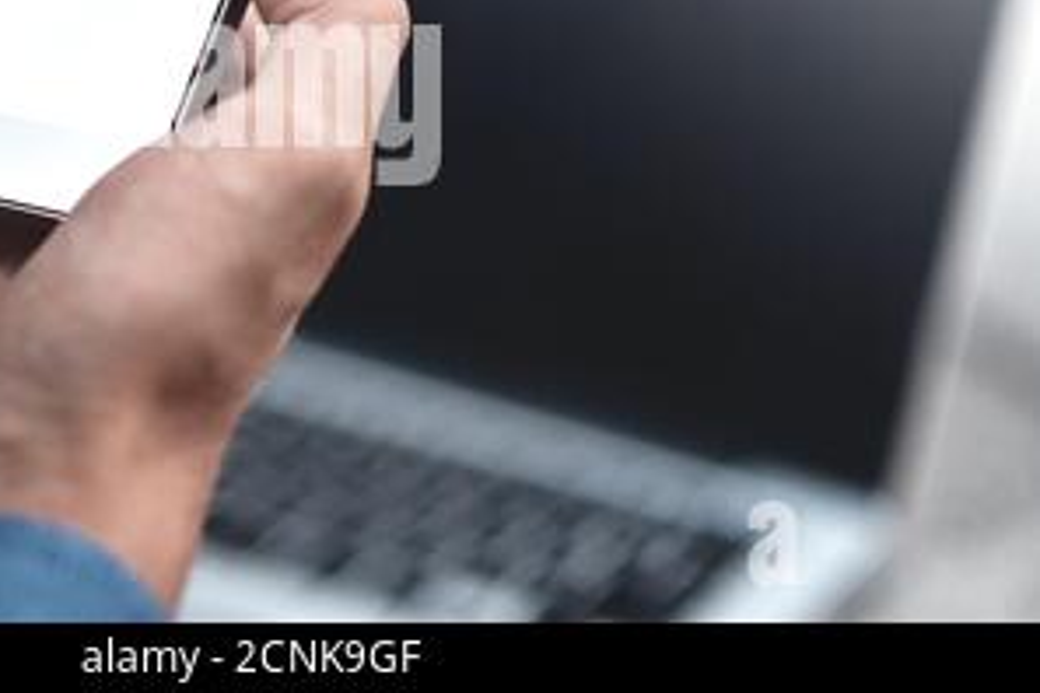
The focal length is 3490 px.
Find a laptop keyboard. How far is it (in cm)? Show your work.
Position in the image: (449, 533)
Endpoints: (225, 484), (702, 582)
Span in the image = sqrt((702 - 225)^2 + (582 - 484)^2) = 487 px
True span: about 16.0 cm
Distance = focal length * true span / span in the image = 3490 * 16.0 / 487 = 114.7 cm
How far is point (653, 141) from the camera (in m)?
1.219
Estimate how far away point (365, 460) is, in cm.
119.2
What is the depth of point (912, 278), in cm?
123.5
